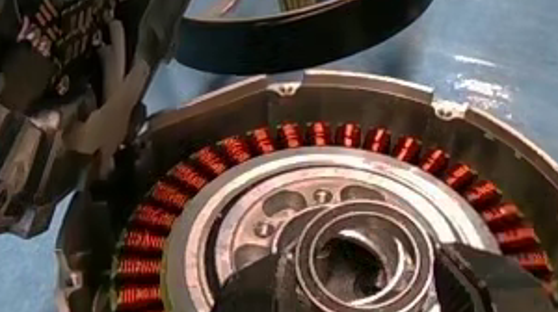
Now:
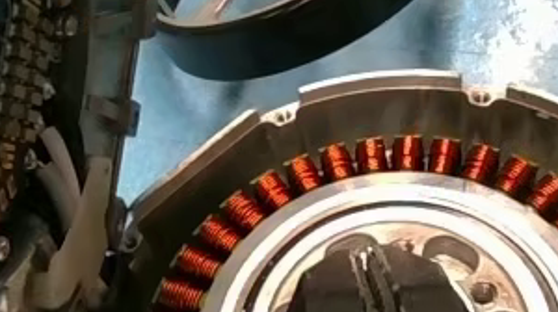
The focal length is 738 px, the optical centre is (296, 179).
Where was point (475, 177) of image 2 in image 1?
[427, 169]
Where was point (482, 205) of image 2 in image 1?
[429, 188]
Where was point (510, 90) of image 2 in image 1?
[469, 111]
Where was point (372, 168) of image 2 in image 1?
[347, 144]
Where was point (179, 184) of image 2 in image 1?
[185, 116]
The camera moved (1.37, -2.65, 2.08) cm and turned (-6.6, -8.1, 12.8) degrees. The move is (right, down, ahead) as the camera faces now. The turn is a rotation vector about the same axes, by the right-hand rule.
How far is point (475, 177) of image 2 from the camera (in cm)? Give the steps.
In image 1: (427, 169)
Lens distortion: small
Without the rotation = (427, 169) rotated by (6.6, 8.1, -12.8) degrees = (524, 40)
Parallax in y = 40 - 177 = -137 px
Pixels from centre = 40 - 179 = -139 px
Depth = (focal length × move down - pixels from centre × move ahead) / parallax = (738 × (-2.65) - (-139) × 2.08) / (-137) = (-1955.7 - (-289.12)) / (-137) = -1666.58 / (-137) = 12.2 cm
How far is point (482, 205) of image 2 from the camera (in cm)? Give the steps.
In image 1: (429, 188)
Lens distortion: small
Without the rotation = (429, 188) rotated by (6.6, 8.1, -12.8) degrees = (530, 59)
Parallax in y = 59 - 205 = -146 px
Pixels from centre = 59 - 179 = -120 px
Depth = (focal length × move down - pixels from centre × move ahead) / parallax = (738 × (-2.65) - (-120) × 2.08) / (-146) = (-1955.7 - (-249.6)) / (-146) = -1706.1 / (-146) = 11.7 cm
